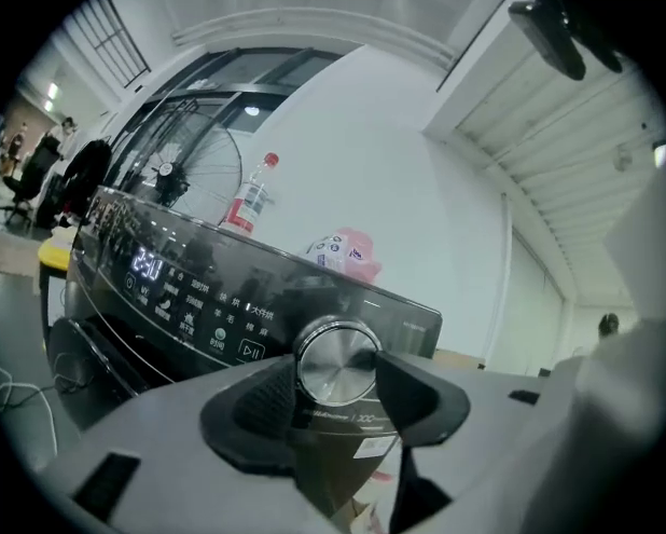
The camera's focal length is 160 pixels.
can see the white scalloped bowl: Nope
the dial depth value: 9.5 cm
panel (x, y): (195, 300)
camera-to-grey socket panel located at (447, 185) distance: Grey socket panel not found
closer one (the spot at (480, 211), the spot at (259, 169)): The spot at (259, 169)
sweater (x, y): Not in frame
